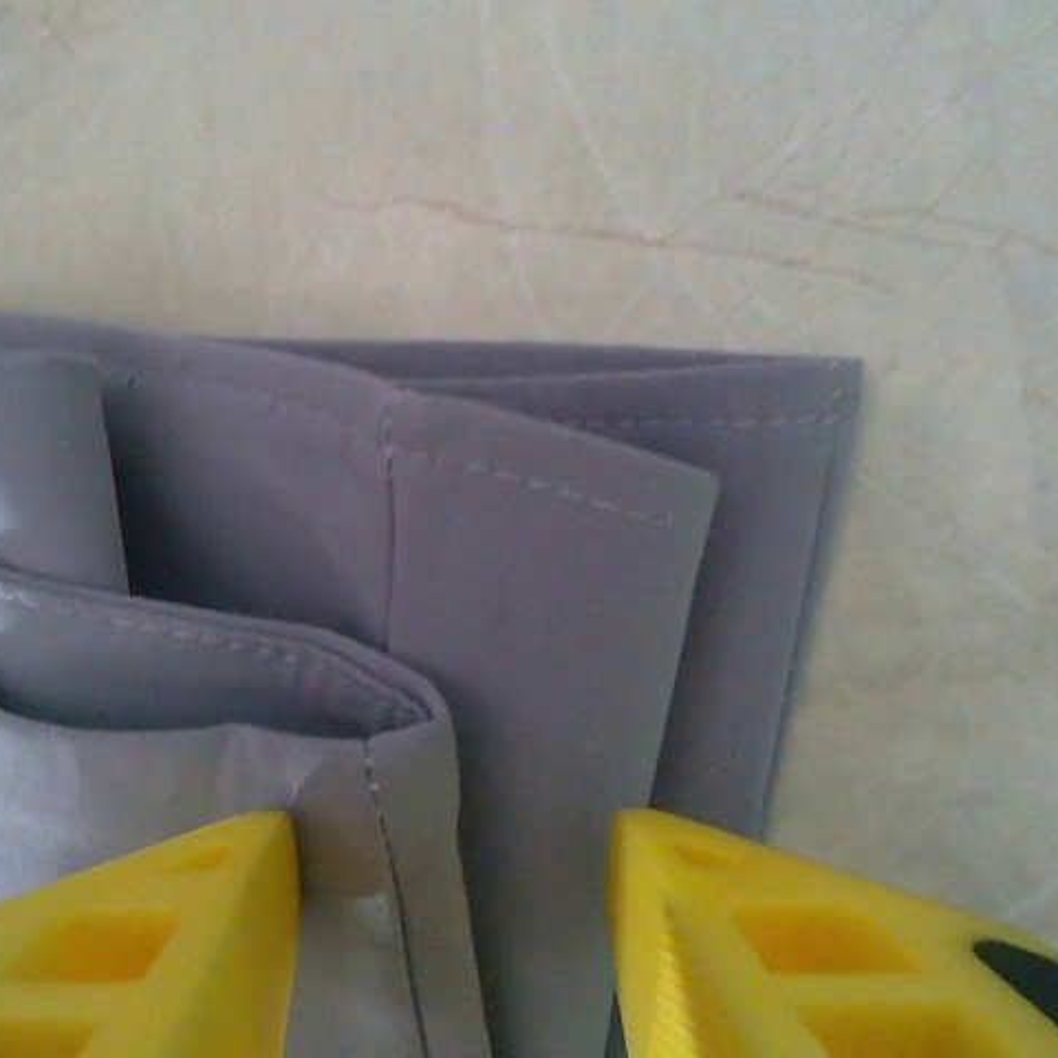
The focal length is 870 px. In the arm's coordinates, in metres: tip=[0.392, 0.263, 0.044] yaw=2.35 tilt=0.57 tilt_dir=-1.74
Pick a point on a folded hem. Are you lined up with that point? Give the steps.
Folded hem: at (534, 596)
Going straight down, the gripper lands at: (462, 843)
Offset right in the picture: about 0.007 m
Offset up in the picture: about 0.027 m
Picture right, in the arm's axes = (cos(yaw), sin(yaw)) = (cos(2.35), sin(2.35)) = (-0.703, 0.711)
Picture up, in the arm's axes = (-sin(yaw), cos(yaw)) = (-0.711, -0.703)
Move = offset right * picture right + offset up * picture up = 0.007 * (-0.703, 0.711) + 0.027 * (-0.711, -0.703) = (-0.024, -0.014) m
Target = tip + move = (0.392, 0.263) + (-0.024, -0.014) = (0.368, 0.249) m
Distance to move = sqrt((-0.024)^2 + (-0.014)^2) = 0.028 m
Lined up (within 0.02 m)? 0.028 >= 0.02, so no
